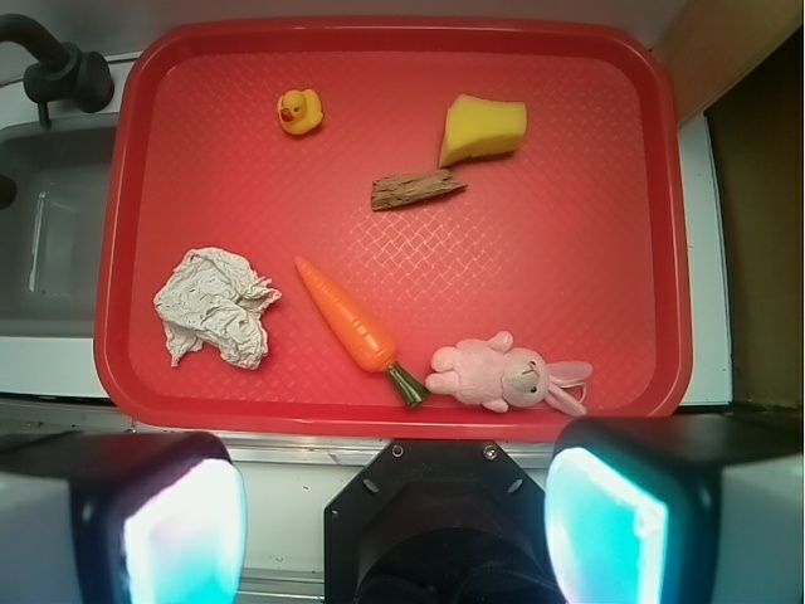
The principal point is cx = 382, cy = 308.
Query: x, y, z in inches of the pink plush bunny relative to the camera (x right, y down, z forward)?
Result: (3.0, 1.6, 10.2)
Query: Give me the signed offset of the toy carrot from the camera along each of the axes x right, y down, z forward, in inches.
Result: (-0.8, 0.4, 10.6)
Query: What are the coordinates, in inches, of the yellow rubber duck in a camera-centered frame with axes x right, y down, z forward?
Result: (-2.4, -5.6, 11.6)
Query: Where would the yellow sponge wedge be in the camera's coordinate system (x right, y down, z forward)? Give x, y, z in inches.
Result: (2.8, -4.8, 11.1)
